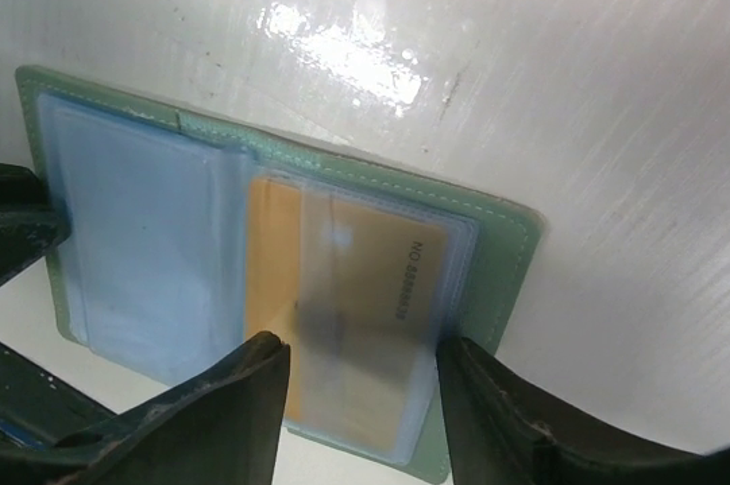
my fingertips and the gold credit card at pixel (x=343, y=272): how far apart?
2.0cm.
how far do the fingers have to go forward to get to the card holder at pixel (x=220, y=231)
2.7cm.
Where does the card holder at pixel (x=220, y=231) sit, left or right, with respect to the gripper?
Left.
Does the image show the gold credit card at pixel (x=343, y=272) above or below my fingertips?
Above.
